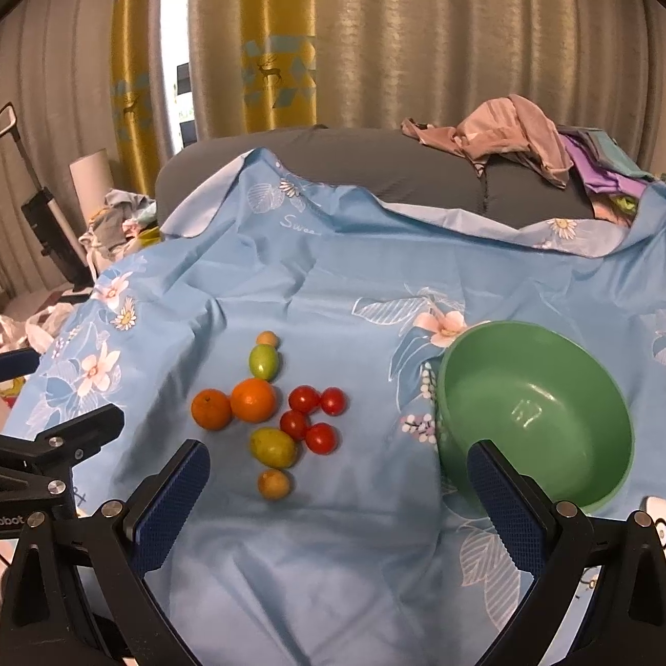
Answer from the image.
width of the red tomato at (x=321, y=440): 3 cm
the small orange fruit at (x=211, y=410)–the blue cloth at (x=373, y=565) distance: 20 cm
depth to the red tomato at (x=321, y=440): 27 cm
